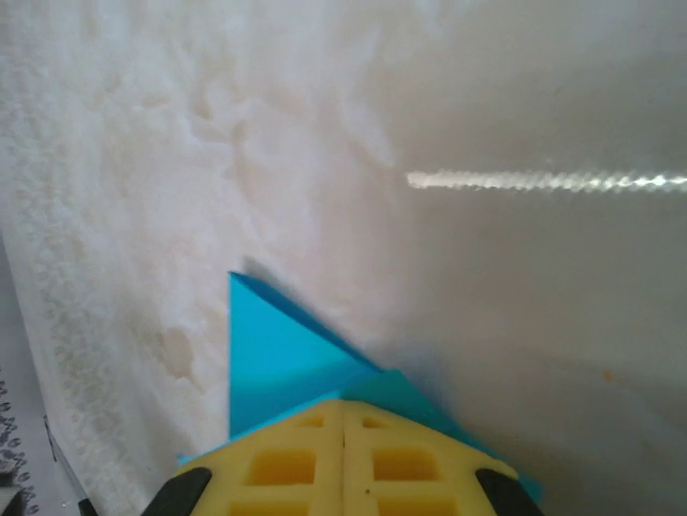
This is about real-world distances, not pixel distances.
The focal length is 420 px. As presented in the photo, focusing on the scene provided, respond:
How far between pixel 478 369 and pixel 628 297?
0.096ft

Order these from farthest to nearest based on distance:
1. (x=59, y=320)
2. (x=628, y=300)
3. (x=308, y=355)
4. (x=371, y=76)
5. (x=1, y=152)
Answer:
(x=1, y=152) → (x=59, y=320) → (x=308, y=355) → (x=371, y=76) → (x=628, y=300)

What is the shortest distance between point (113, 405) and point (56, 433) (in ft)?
1.107

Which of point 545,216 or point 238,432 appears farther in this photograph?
point 238,432

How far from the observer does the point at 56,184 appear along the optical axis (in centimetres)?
27.1

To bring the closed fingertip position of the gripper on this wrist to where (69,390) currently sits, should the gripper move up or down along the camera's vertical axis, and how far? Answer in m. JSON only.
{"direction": "down", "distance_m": 0.089}

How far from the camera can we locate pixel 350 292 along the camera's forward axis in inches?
3.90

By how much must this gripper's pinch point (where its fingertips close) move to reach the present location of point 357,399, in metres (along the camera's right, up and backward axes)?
(0.002, 0.007, 0.006)

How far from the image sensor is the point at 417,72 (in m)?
0.075

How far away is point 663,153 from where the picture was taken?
53 mm

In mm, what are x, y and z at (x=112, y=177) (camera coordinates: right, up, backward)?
(-108, 39, -195)

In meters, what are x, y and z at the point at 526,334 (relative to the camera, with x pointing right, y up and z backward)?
(0.031, -0.012, -0.071)

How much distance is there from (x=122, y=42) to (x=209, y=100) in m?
0.066

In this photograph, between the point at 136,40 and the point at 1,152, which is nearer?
the point at 136,40

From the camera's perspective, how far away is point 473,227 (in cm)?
7.4

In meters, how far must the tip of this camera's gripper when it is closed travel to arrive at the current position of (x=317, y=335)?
0.022

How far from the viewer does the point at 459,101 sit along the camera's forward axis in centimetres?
7.1

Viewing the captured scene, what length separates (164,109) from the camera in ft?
0.477

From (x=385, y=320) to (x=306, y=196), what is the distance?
0.117 ft

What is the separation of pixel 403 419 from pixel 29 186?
375 millimetres

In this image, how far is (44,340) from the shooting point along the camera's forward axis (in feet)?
1.468

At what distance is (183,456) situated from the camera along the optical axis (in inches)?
8.04

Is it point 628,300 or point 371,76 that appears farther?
point 371,76

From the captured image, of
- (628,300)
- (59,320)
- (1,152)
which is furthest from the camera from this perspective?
(1,152)

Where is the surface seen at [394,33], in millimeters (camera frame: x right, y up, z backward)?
(9, 42, -77)

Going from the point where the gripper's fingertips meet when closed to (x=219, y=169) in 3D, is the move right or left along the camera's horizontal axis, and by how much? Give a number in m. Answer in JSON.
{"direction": "left", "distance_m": 0.038}

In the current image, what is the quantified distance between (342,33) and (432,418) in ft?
0.263
